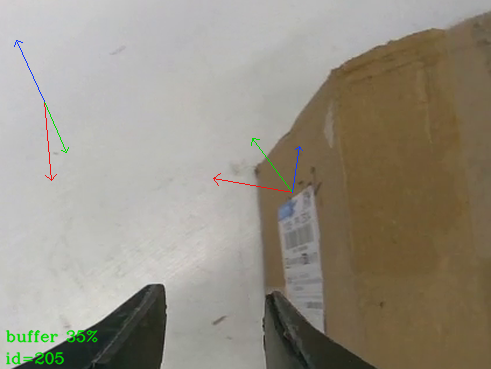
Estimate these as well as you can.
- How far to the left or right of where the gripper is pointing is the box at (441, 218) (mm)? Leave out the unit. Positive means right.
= 94
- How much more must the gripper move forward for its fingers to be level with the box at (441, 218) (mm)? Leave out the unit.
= 51
